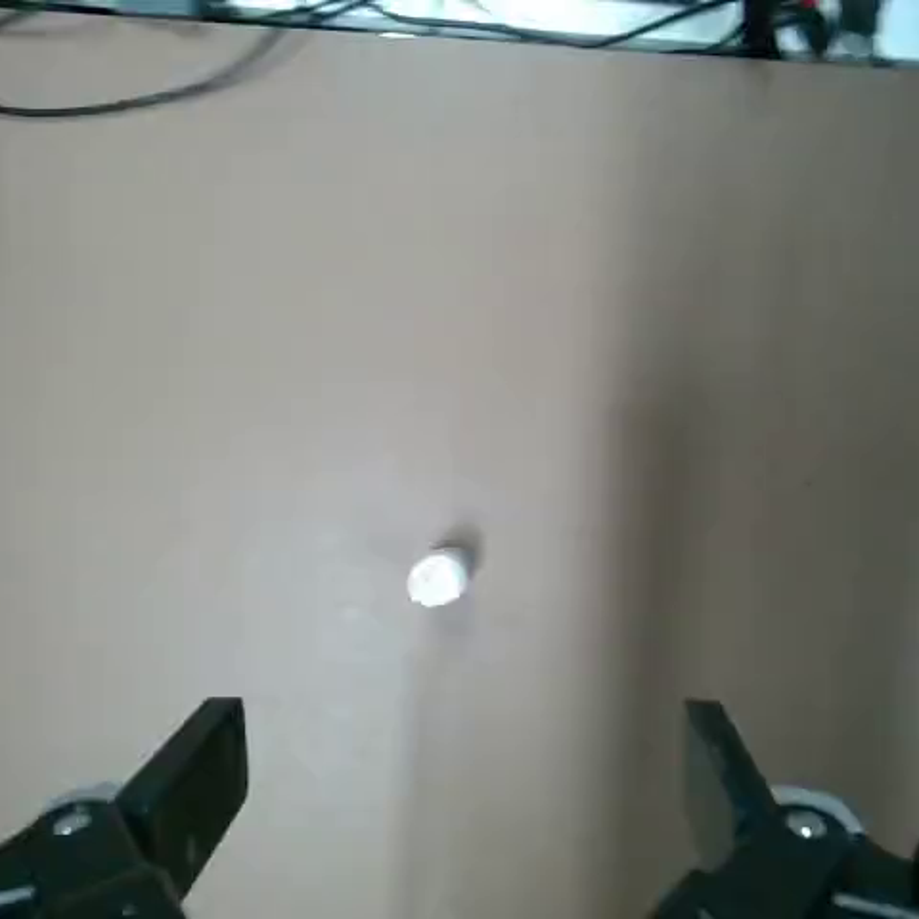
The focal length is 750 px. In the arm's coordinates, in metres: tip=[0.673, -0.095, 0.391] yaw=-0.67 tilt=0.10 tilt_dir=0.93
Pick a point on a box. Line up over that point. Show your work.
Box: pixel (439, 581)
Spot straight below the gripper: (508, 522)
Error right in the image ≈ -0.045 m
Error up in the image ≈ -0.035 m
Image right, in the arm's axes = (cos(yaw), sin(yaw)) = (cos(-0.67), sin(-0.67)) = (0.784, -0.621)
Image up, in the arm's axes = (-sin(yaw), cos(yaw)) = (0.621, 0.784)
Move = error right × image right + error up × image up = -0.045 × (0.784, -0.621) + (-0.035) × (0.621, 0.784) = (-0.057, 0.001) m
New position = tip + move = (0.673, -0.095) + (-0.057, 0.001) = (0.616, -0.094) m
Distance to move = √((-0.057)² + 0.001²) = 0.057 m
Already lined up (within 0.02 m)? 0.057 ≥ 0.02, so no
